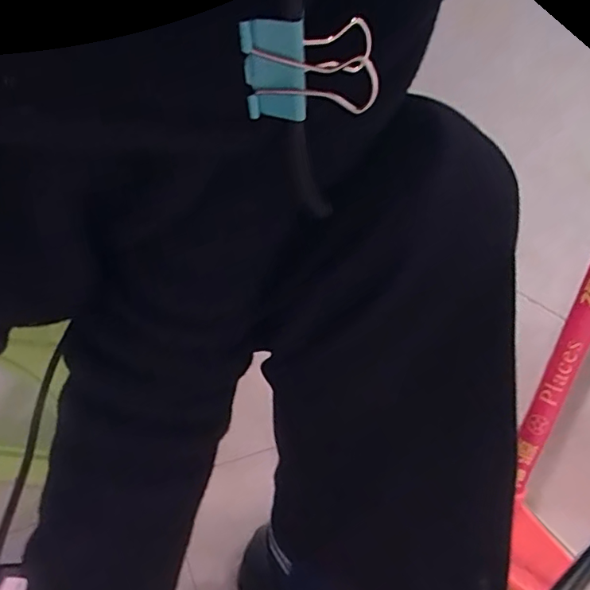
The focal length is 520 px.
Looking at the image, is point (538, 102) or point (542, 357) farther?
point (538, 102)

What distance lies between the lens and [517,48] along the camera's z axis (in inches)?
21.30

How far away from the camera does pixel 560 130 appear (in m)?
0.510

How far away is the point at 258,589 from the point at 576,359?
1.141 ft

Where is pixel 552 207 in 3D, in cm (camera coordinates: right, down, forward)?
(24.6, -8.3, 49.4)

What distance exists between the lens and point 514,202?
0.242 m

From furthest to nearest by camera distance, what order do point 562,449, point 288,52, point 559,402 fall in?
point 562,449, point 559,402, point 288,52

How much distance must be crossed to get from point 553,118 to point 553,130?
17mm

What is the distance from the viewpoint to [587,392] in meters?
0.520

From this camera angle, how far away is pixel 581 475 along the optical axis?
0.537m

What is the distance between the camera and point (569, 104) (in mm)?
512

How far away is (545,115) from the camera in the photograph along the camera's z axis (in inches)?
21.59

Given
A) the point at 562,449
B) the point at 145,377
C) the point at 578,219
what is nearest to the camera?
the point at 145,377

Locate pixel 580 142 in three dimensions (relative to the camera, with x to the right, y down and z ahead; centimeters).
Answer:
(25.7, -13.7, 46.6)

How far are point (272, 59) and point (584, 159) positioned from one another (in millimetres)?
412

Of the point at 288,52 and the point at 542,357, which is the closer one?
the point at 288,52

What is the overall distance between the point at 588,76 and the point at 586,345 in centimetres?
26.0

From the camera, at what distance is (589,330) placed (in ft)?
1.247

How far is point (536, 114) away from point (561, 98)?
0.035 metres

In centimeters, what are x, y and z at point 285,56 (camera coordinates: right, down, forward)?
(-0.3, -6.0, 13.1)

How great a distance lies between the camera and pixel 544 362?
407 mm

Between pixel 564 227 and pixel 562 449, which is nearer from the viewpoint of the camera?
pixel 564 227
